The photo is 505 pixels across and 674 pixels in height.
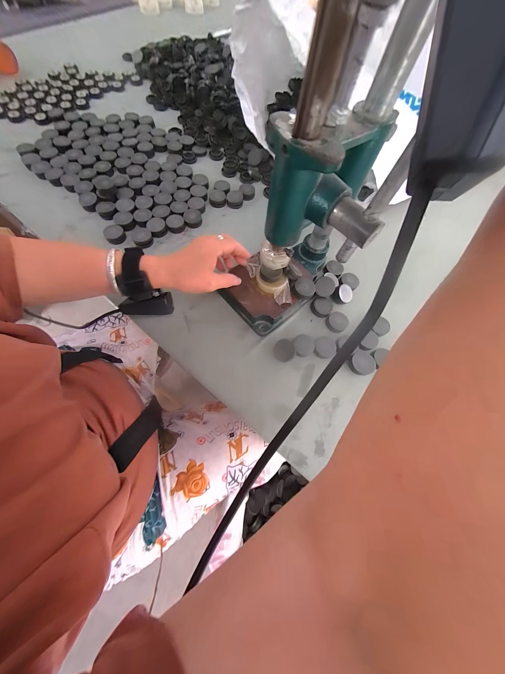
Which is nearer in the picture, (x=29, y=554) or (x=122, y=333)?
(x=29, y=554)

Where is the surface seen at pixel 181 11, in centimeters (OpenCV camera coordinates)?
(-25.9, -118.5, 78.8)

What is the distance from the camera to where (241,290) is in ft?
1.103

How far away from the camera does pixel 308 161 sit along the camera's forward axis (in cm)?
17.3

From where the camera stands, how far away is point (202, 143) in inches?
19.93

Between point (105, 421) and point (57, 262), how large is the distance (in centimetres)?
19.4

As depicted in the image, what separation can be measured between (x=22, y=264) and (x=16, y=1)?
1170 mm

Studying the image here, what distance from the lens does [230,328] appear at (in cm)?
35.2

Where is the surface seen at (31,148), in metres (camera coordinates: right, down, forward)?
(-0.456, -0.389, 0.447)

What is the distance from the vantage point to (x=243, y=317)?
1.145 ft

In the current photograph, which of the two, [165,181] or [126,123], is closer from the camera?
[165,181]

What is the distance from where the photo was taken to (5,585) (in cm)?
10.8

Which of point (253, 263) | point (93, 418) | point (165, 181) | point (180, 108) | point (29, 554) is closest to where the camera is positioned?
point (29, 554)

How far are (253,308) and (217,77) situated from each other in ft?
2.198

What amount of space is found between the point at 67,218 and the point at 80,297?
0.793 feet

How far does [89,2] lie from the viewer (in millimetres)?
711

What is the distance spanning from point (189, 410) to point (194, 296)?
201 mm

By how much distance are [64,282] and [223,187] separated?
0.352 m

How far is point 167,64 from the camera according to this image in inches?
22.94

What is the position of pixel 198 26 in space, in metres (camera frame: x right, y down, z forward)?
(-0.188, -1.072, 0.747)

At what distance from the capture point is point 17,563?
115mm

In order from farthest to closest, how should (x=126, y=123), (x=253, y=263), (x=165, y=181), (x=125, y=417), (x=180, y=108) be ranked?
(x=180, y=108) > (x=126, y=123) > (x=165, y=181) > (x=253, y=263) > (x=125, y=417)

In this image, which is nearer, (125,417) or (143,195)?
(125,417)
